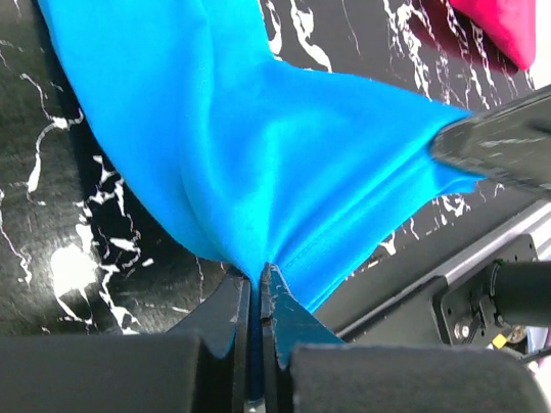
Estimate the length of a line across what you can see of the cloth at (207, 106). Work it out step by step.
True span ≈ 21.2 cm
Edge pixels: (37, 0), (398, 225)
Apparent span = √((398 - 37)² + (225 - 0)²) = 425 px
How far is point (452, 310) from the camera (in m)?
0.355
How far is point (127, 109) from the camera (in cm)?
20.2
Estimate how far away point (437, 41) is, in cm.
41.5
